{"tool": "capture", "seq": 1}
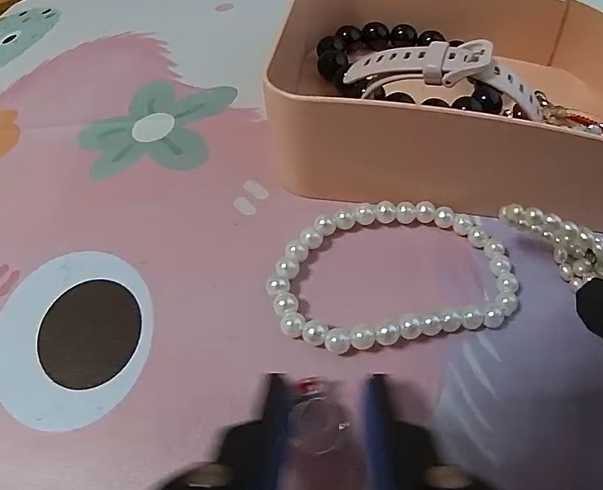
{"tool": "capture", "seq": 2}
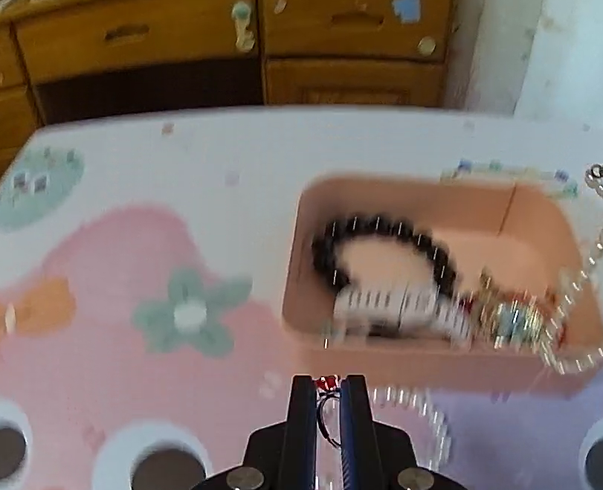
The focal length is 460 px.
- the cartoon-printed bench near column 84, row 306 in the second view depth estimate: 28.3 cm
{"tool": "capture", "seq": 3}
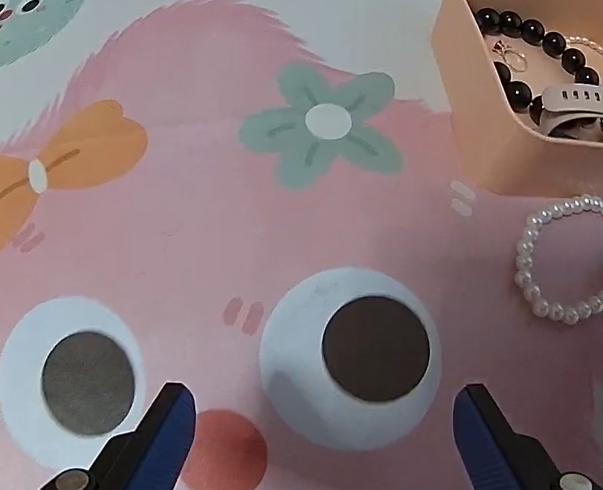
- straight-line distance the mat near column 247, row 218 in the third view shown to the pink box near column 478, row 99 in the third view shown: 11.1 cm
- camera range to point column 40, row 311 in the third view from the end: 14.8 cm
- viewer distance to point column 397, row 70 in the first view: 13.9 cm
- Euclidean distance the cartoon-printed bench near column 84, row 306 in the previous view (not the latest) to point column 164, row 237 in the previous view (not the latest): 7.8 cm
